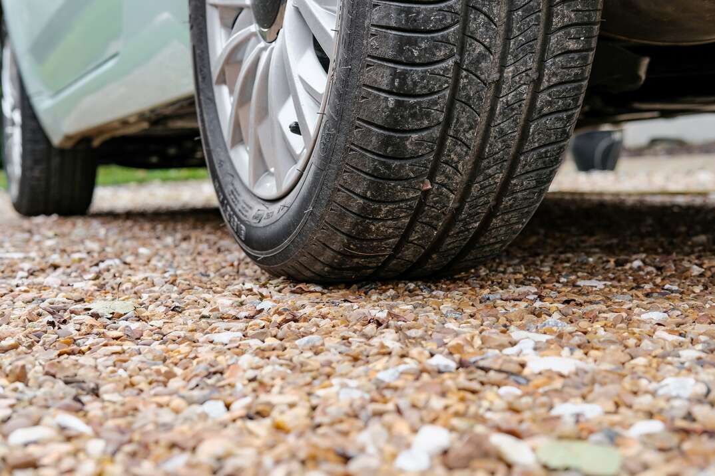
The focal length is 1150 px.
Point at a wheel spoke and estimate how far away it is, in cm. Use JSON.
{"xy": [281, 119], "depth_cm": 95.6}
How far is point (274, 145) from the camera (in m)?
0.96
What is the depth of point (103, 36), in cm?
126.7
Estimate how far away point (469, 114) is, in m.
0.83
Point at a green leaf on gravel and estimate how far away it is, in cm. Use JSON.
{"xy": [111, 308], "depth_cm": 91.4}
